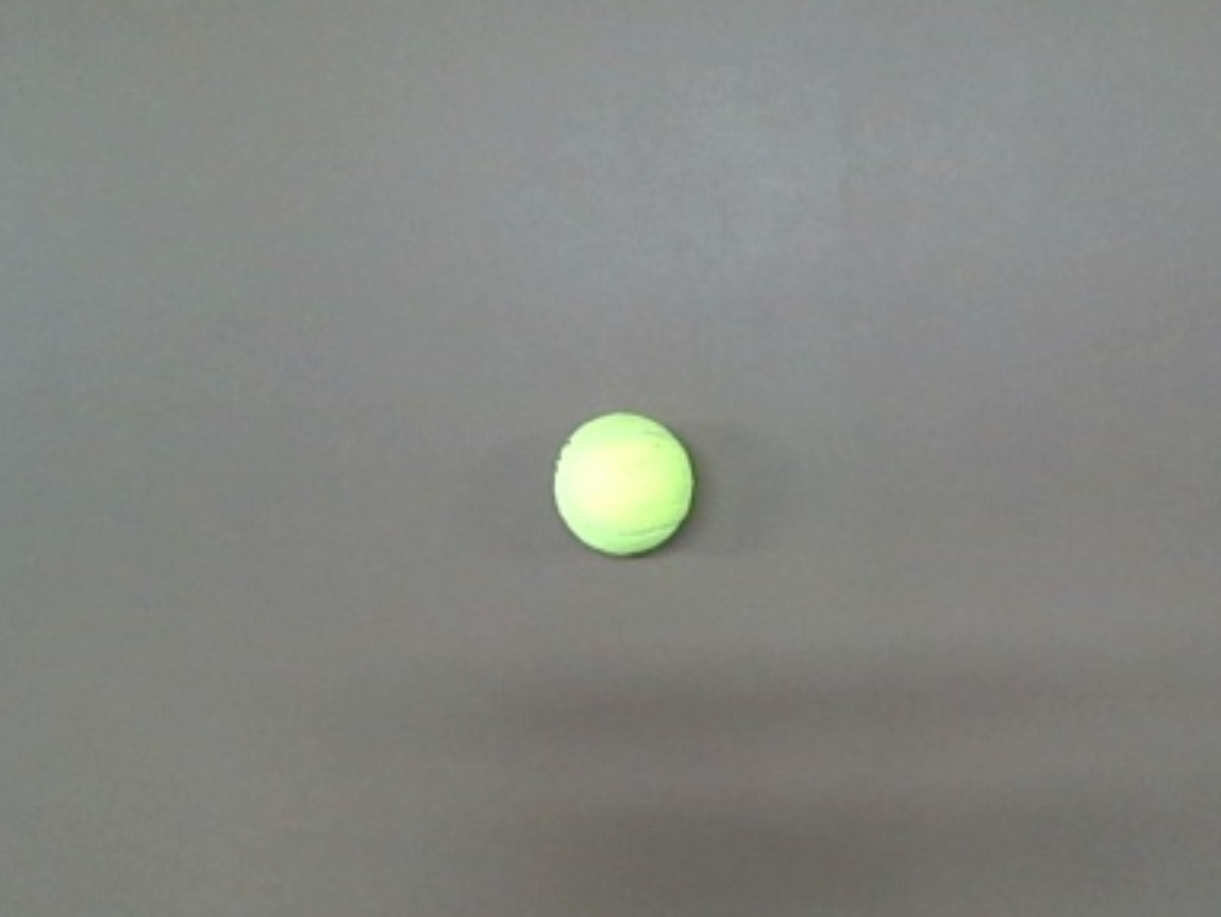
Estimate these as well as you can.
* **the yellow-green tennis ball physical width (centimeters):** 6.4
